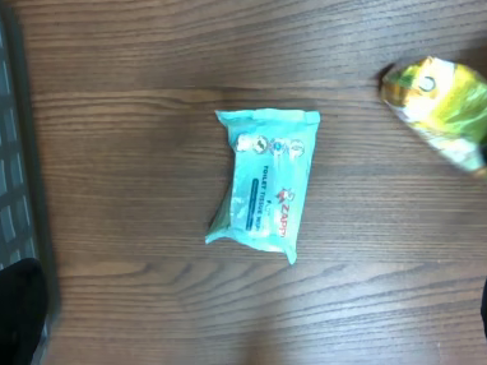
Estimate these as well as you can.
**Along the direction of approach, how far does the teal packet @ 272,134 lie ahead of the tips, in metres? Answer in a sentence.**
Measured along the approach axis, the fingertips are short of the teal packet by 0.23 metres.

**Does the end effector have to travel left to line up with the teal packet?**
No

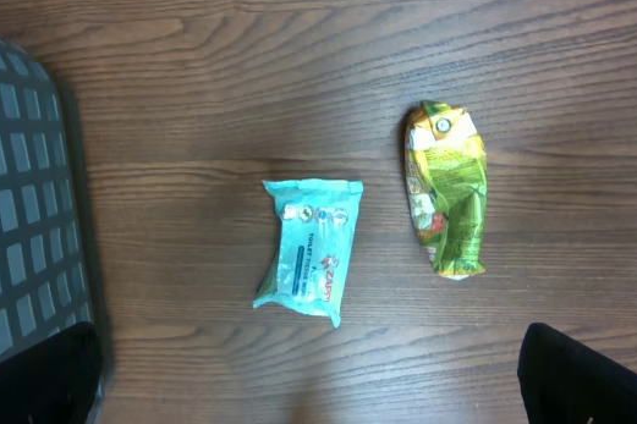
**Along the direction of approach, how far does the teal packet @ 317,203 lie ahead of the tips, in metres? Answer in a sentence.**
Measured along the approach axis, the fingertips are short of the teal packet @ 317,203 by 0.23 metres.

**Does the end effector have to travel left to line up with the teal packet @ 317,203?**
No

